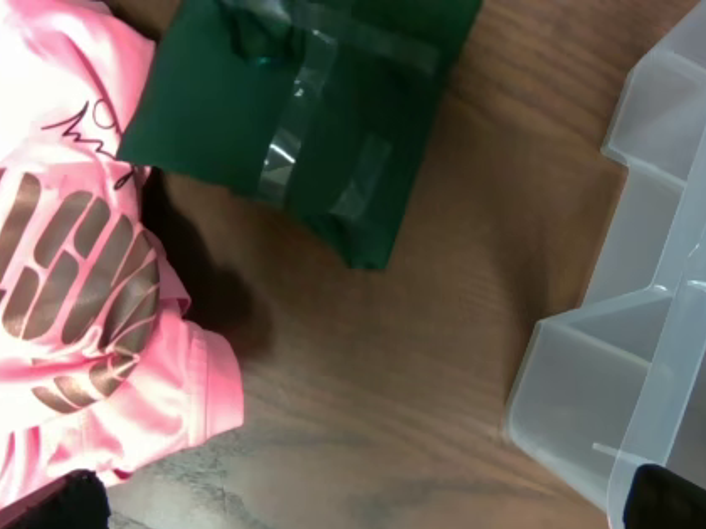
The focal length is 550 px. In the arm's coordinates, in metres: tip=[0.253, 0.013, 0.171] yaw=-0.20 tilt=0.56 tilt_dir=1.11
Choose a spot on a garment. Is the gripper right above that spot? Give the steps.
Garment: at (39, 371)
Where the gripper would land: (295, 399)
Gap right in the image ≈ -0.102 m
Gap up in the image ≈ 0.016 m
Image right, in the arm's axes = (cos(yaw), sin(yaw)) = (cos(-0.20), sin(-0.20)) = (0.980, -0.199)
Image up, in the arm's axes = (-sin(yaw), cos(yaw)) = (0.199, 0.980)
Move = gap right · image right + gap up · image up = -0.102 · (0.980, -0.199) + 0.016 · (0.199, 0.980) = (-0.097, 0.036) m
Target = tip + move = (0.253, 0.013) + (-0.097, 0.036) = (0.156, 0.049) m
Distance to move = √((-0.097)² + 0.036²) = 0.103 m
Lined up (within 0.02 m)? 0.103 ≥ 0.02, so no
